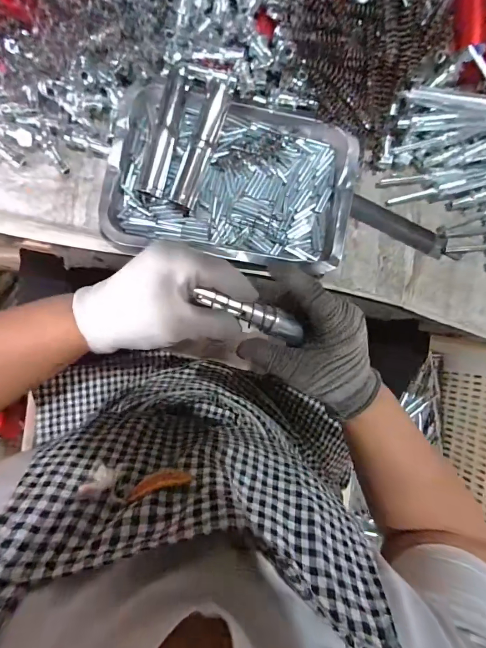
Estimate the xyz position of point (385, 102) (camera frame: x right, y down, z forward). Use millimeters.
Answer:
(152, -237, 378)

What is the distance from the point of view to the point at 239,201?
39.8 centimetres

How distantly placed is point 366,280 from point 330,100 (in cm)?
19.7

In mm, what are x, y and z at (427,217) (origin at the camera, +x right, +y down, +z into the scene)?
(219, -126, 420)

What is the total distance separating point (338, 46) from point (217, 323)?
0.311 metres

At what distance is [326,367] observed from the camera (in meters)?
0.283

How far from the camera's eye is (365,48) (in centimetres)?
35.1

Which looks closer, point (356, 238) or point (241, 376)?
point (356, 238)

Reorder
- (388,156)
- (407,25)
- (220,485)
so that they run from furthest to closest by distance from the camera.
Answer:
(388,156)
(407,25)
(220,485)

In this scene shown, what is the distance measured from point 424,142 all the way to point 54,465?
480 mm

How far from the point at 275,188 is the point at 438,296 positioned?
22.6cm

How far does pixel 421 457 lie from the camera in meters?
0.343

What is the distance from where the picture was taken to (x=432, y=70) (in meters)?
0.389

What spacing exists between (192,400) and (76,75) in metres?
0.362

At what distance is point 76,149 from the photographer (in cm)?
39.2

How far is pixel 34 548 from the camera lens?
0.180 meters

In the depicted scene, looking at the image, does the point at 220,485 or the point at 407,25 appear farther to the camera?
the point at 407,25

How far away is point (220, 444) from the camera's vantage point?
0.950 feet

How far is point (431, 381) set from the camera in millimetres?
946

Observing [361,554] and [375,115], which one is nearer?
[361,554]

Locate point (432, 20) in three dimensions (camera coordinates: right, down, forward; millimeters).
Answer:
(191, -306, 358)

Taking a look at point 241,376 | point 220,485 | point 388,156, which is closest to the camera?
point 220,485

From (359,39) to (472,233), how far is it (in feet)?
0.803
